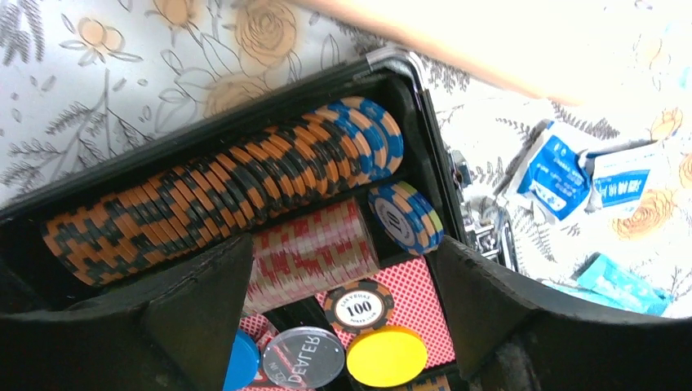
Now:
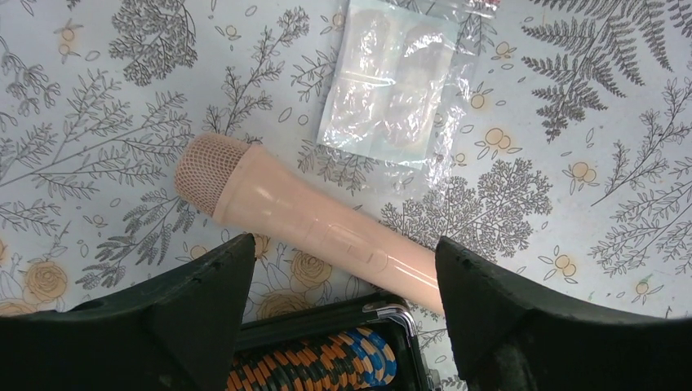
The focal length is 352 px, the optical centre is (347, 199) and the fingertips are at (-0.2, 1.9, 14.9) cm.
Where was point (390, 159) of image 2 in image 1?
out of view
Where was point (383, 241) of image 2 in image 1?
out of view
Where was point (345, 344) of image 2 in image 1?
[327, 120]
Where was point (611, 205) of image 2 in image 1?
out of view
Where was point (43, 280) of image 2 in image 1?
out of view
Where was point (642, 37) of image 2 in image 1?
out of view
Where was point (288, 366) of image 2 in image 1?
[252, 163]
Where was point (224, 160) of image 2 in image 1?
out of view
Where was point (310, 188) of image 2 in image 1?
out of view
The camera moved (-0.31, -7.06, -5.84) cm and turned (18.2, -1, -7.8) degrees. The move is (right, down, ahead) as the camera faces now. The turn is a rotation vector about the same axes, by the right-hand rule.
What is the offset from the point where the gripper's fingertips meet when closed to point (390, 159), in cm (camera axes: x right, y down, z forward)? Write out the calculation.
Match in image 1: out of view, so can't triangulate
Depth by eye ≈ 21.2 cm
Right of the camera = (x − centre x) × depth ÷ focal length = (390 − 347) × 21.2 ÷ 352 = 2.6 cm
Down from the camera = (y − centre y) × depth ÷ focal length = (159 − 199) × 21.2 ÷ 352 = -2.4 cm
From the fingertips = (right, down, depth) − fingertips = (2.6, -2.4, 21.2) − (-0.2, 1.9, 14.9) = (2.8, -4.3, 6.3) cm
Between the fingers? no
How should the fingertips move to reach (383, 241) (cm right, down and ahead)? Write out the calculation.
Match in image 1: out of view, so can't triangulate
Depth by eye ≈ 19.4 cm
Right of the camera = (x − centre x) × depth ÷ focal length = (383 − 347) × 19.4 ÷ 352 = 2.0 cm
Down from the camera = (y − centre y) × depth ÷ focal length = (241 − 199) × 19.4 ÷ 352 = 2.3 cm
From the fingertips = (right, down, depth) − fingertips = (2.0, 2.3, 19.4) − (-0.2, 1.9, 14.9) = (2.2, 0.4, 4.5) cm
Between the fingers? no
